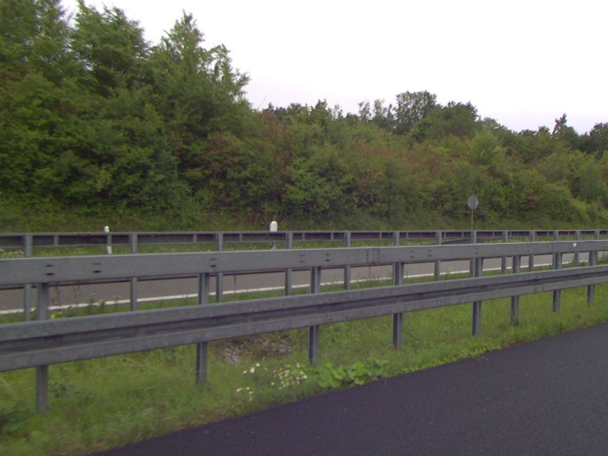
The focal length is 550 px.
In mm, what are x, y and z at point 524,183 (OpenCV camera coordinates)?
(15678, -3070, 38542)

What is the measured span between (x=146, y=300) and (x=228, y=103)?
19.3m

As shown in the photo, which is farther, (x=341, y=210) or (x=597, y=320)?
(x=341, y=210)

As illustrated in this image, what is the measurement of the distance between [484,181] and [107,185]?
24823 millimetres

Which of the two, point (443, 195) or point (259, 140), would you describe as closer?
point (259, 140)

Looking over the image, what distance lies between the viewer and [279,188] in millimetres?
26293

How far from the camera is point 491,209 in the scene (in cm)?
3683

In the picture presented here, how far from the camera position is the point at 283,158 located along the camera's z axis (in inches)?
1039

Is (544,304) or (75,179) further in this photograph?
(75,179)

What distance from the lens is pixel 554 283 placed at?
8287 millimetres

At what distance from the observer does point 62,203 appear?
20.9 metres

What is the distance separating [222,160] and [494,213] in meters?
20.1

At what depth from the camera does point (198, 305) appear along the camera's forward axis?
27.2ft

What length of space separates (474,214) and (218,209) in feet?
60.1

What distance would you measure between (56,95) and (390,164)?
17.6 meters

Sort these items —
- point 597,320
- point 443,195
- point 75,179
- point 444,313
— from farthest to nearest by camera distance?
1. point 443,195
2. point 75,179
3. point 444,313
4. point 597,320

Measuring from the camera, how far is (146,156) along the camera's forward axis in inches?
865

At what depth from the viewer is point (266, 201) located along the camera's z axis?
25.9 meters

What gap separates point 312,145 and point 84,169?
36.9 feet

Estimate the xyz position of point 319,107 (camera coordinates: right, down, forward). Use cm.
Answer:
(101, -709, 3360)

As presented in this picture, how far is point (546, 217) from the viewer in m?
41.6

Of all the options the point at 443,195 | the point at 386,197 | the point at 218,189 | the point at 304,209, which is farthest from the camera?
the point at 443,195

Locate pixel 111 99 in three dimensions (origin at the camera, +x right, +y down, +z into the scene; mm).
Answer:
(-7440, -4820, 21909)
